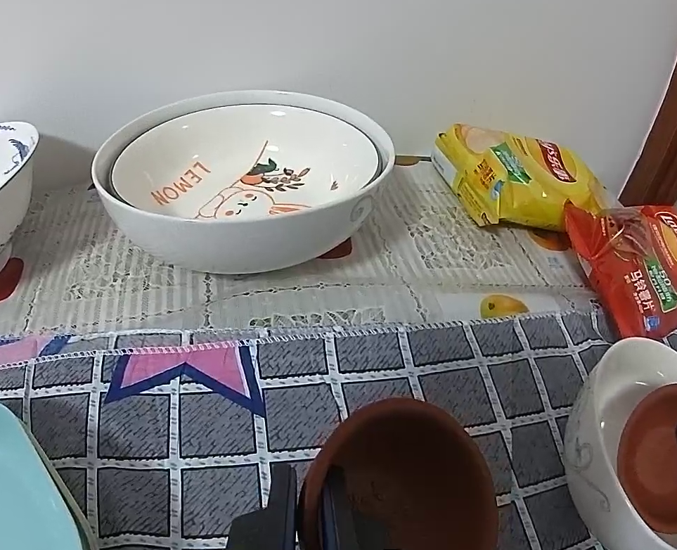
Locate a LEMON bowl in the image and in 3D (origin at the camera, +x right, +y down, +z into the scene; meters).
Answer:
[242,189], at (-0.072, -0.067, 0.322)

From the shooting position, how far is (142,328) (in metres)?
0.228

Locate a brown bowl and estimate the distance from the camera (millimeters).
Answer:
(409, 491), 118 millimeters

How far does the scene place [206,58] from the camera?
1.060ft

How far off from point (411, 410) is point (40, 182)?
1.284 ft

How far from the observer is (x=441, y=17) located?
34.3cm

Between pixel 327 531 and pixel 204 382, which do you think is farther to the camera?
pixel 204 382

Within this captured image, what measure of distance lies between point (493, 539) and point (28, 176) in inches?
12.93

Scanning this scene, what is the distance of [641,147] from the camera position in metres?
0.486

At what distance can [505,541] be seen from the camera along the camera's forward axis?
0.167 meters

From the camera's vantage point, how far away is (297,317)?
0.241m

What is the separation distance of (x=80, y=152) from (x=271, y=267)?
23.9 cm

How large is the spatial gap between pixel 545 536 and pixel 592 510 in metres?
0.033

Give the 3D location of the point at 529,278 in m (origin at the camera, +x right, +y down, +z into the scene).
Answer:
(0.147, -0.003, 0.313)

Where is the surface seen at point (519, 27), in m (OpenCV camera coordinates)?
(0.182, -0.259, 0.358)

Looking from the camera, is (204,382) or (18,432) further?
(204,382)

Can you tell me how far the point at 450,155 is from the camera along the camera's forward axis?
1.217ft

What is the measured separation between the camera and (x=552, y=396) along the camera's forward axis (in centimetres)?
23.0

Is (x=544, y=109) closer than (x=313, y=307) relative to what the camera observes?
No
